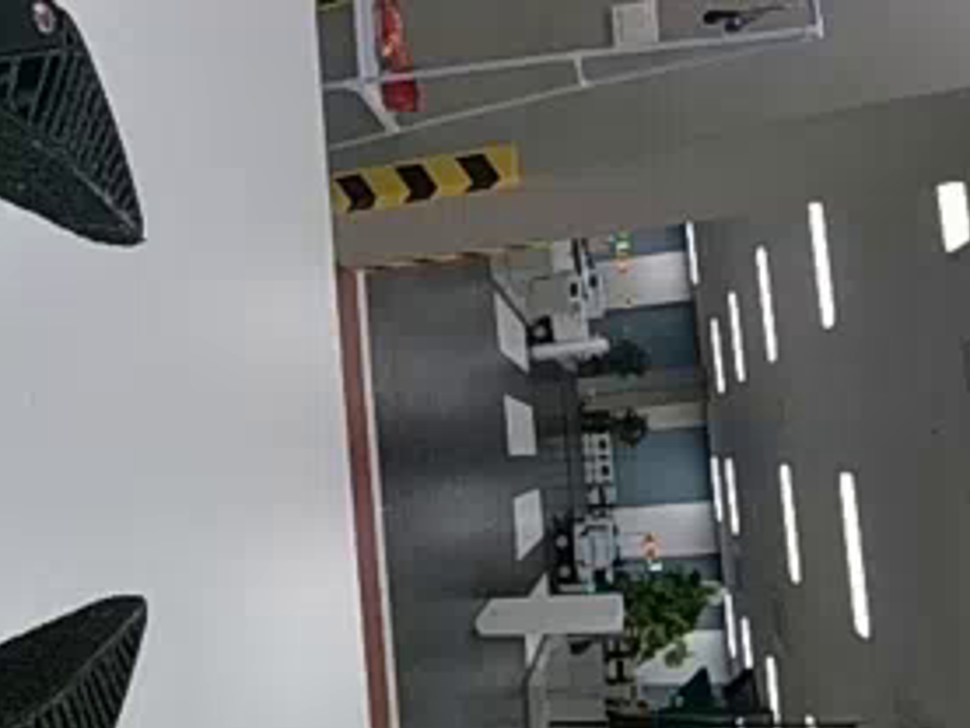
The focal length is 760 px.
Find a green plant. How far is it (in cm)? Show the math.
Position in the image: (667, 600)
Opposite edges: (665, 574), (673, 661)
Size in pixels = √((673 - 665)² + (661 - 574)²) = 87 px
True size ≈ 92.2 cm
Distance from the camera = focal length × true size / size in pixels = 760 × 92.2 / 87 = 805.4 cm
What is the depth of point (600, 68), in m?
2.128
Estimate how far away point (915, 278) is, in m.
4.356
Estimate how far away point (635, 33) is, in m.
2.112
